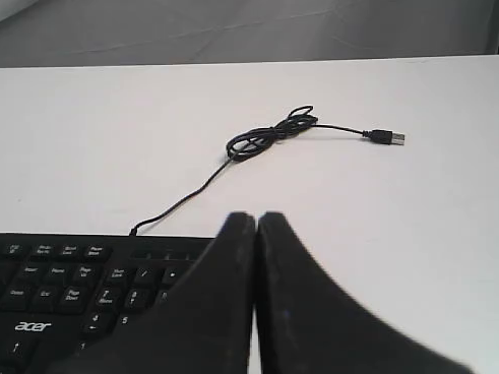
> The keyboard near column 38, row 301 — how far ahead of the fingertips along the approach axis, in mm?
170 millimeters ahead.
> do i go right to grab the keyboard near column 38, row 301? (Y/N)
N
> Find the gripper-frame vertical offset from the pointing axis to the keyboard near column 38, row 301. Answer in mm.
You'd move 142 millimeters down.
